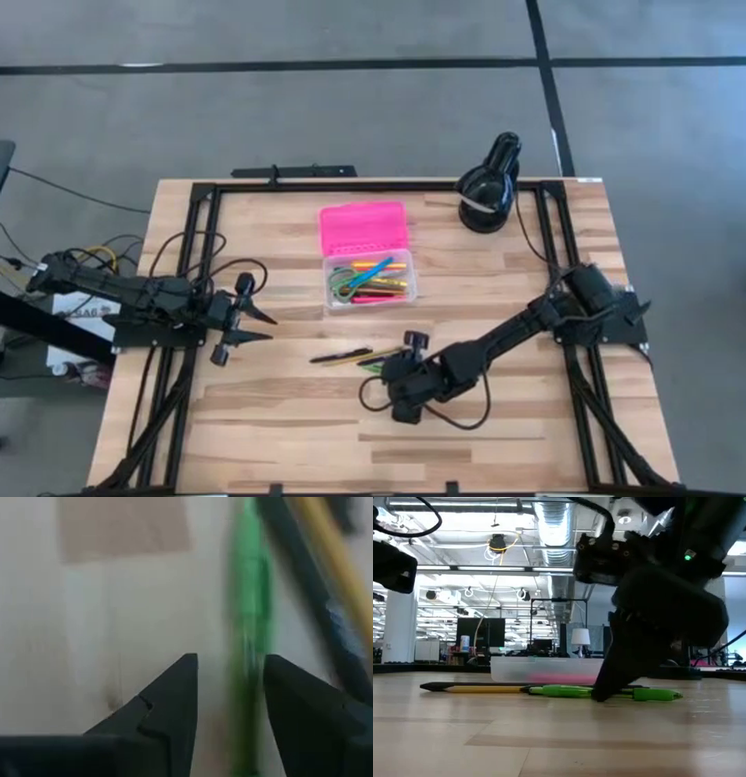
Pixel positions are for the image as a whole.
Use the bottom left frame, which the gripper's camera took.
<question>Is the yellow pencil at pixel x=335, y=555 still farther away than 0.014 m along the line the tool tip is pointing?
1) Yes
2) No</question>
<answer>1)</answer>
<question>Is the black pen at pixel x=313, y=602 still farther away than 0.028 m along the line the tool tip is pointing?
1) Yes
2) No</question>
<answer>2)</answer>
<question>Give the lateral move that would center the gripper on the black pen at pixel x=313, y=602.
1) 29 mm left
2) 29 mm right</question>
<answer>2)</answer>
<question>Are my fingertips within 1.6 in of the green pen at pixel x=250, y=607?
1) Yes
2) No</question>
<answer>1)</answer>
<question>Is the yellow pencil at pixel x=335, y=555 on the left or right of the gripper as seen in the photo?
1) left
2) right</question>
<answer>2)</answer>
